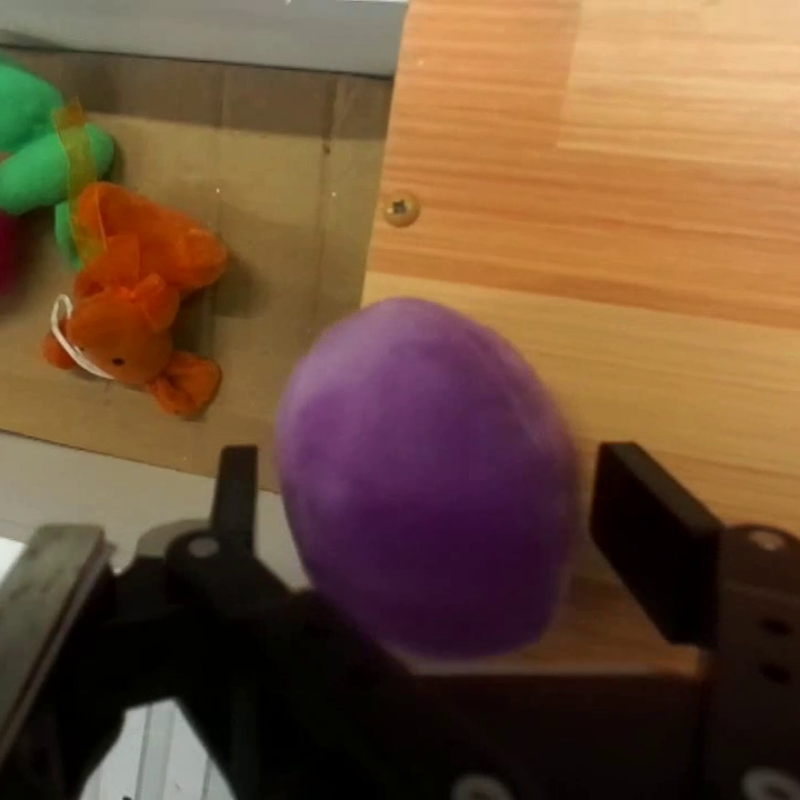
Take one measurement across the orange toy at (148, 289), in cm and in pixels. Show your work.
Actual span ≈ 6.4 cm
Edge pixels: (126, 383), (168, 209)
Apparent span = √((168 - 126)² + (383 - 209)²) = 179 px
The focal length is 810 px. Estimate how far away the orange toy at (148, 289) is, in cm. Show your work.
Depth = focal length · actual span / apparent span = 810 · 6.4 / 179 = 29.0 cm
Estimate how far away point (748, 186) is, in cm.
16.9
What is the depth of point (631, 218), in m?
0.175
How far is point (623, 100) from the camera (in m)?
0.174
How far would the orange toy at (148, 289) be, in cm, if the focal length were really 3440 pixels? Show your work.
Depth = focal length · actual span / apparent span = 3440 · 6.4 / 179 = 123.0 cm
